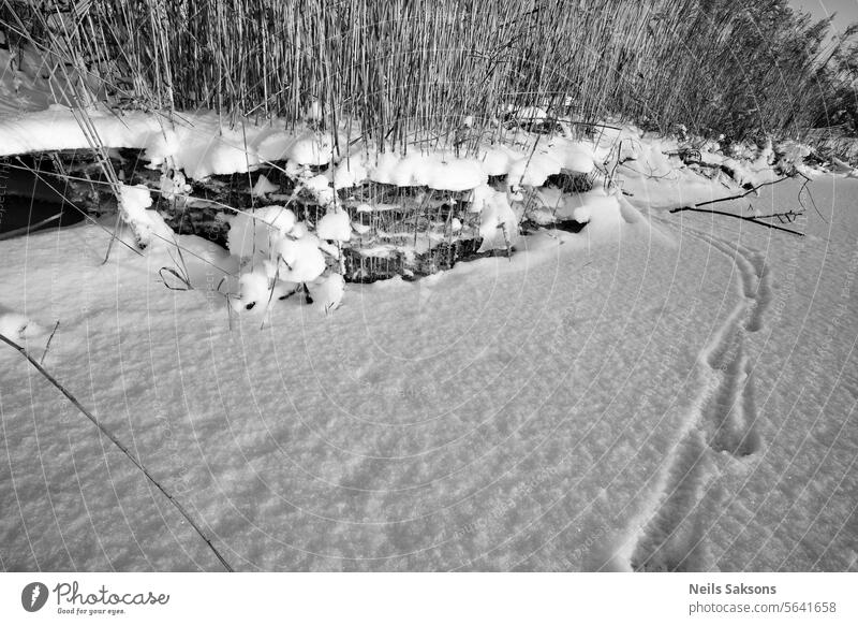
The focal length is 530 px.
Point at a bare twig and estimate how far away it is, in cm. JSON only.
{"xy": [737, 217], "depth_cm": 379.4}
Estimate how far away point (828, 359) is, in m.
2.305
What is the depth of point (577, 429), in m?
2.030
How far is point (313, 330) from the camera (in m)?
2.472
